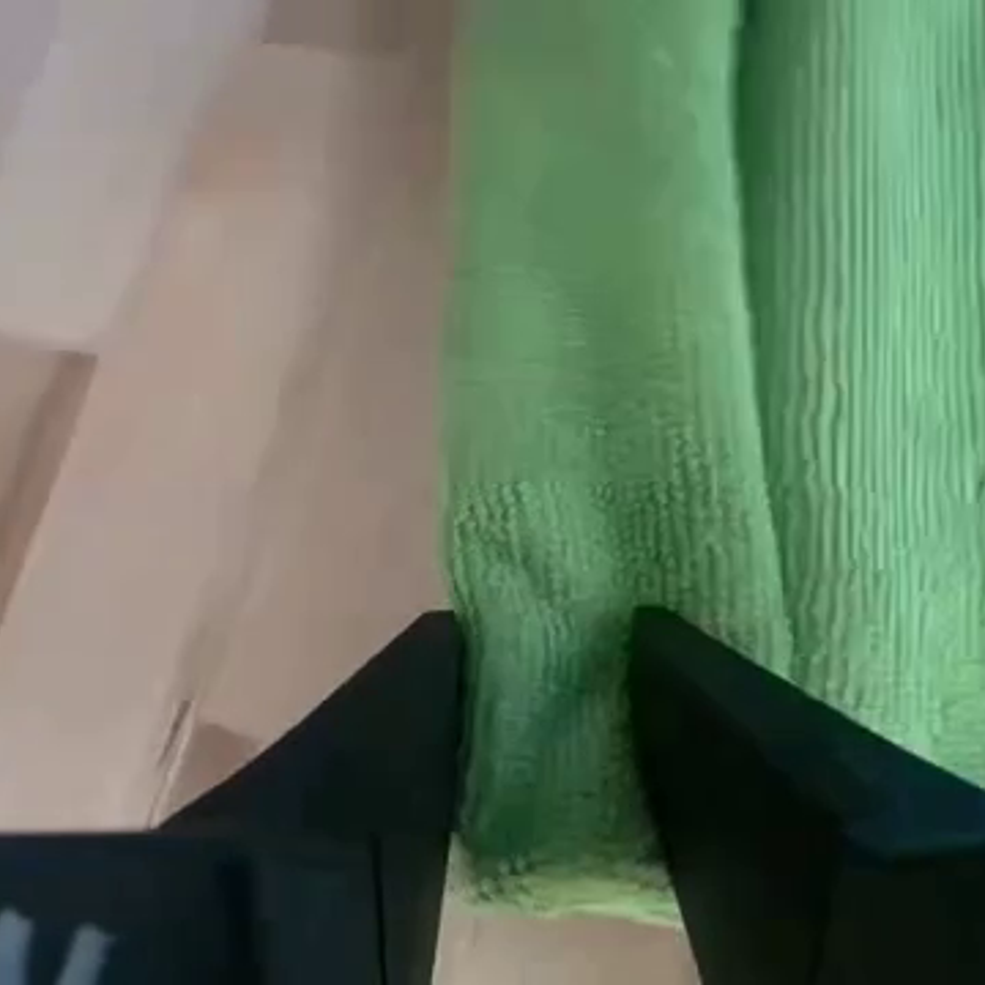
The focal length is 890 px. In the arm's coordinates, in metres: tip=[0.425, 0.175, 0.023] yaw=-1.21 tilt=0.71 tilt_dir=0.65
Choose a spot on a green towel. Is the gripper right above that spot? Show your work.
Green towel: at (887, 370)
Spot straight below the gripper: (543, 646)
Gap right in the image ≈ 0.046 m
Gap up in the image ≈ 0.035 m
Image right, in the arm's axes = (cos(yaw), sin(yaw)) = (cos(-1.21), sin(-1.21)) = (0.353, -0.936)
Image up, in the arm's axes = (-sin(yaw), cos(yaw)) = (0.936, 0.353)
Move = gap right × image right + gap up × image up = 0.046 × (0.353, -0.936) + 0.035 × (0.936, 0.353) = (0.049, -0.031) m
New position = tip + move = (0.425, 0.175) + (0.049, -0.031) = (0.474, 0.144) m
Distance to move = √(0.049² + (-0.031)²) = 0.058 m
Lined up (within 0.02 m)? 0.058 ≥ 0.02, so no
